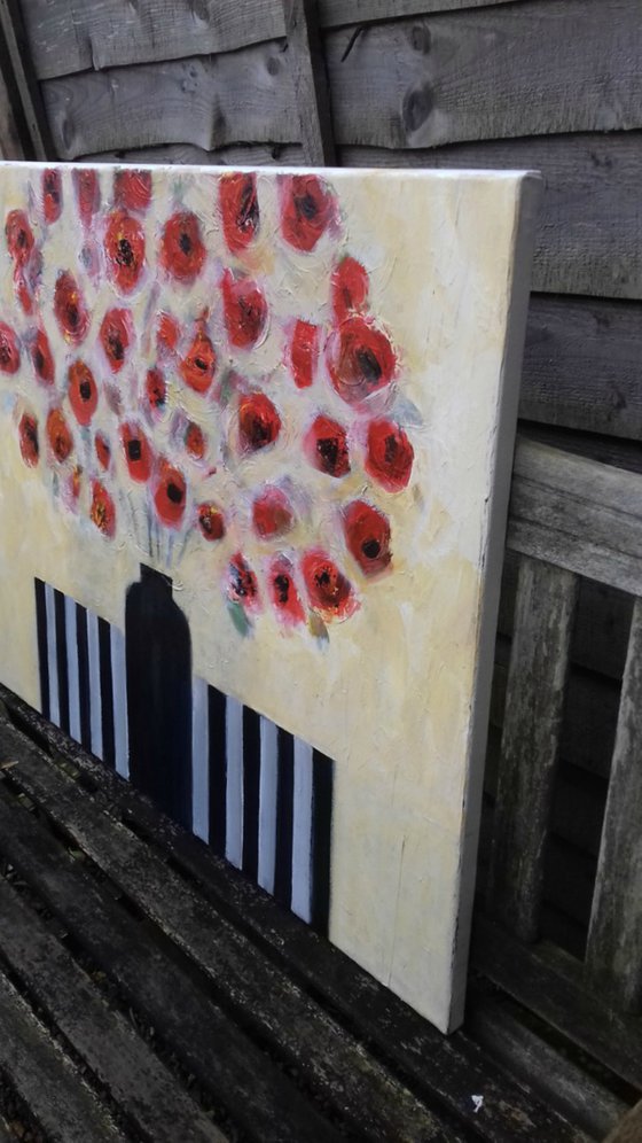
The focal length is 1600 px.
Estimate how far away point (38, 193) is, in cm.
159.3
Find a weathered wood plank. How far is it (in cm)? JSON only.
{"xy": [529, 744], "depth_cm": 136.1}
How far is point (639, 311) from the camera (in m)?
1.445
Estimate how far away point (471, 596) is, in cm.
126.1
